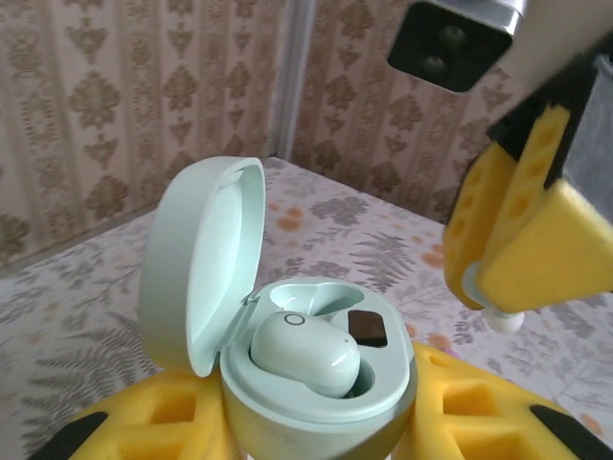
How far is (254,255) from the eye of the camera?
0.106 metres

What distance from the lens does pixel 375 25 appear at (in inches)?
26.74

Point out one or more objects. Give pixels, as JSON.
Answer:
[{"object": "lid", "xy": [202, 269]}]

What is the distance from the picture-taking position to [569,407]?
0.397 metres

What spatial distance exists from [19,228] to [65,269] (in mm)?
78

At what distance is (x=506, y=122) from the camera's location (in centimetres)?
15.6

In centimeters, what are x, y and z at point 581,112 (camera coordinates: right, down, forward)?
(7.3, -3.2, 10.0)

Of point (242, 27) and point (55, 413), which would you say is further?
point (242, 27)

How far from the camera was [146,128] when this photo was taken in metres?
0.544

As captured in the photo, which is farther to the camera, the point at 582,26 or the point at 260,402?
the point at 582,26

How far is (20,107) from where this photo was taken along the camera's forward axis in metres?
0.393

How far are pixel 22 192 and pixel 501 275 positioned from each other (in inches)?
19.86

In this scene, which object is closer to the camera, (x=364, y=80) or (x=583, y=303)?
(x=583, y=303)

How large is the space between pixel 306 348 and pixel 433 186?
2.397ft

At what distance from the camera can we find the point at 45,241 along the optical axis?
0.474 metres

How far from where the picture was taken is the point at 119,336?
370 mm

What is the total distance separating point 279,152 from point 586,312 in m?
0.652

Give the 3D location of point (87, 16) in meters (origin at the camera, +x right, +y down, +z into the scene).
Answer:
(-0.250, -0.240, 0.415)
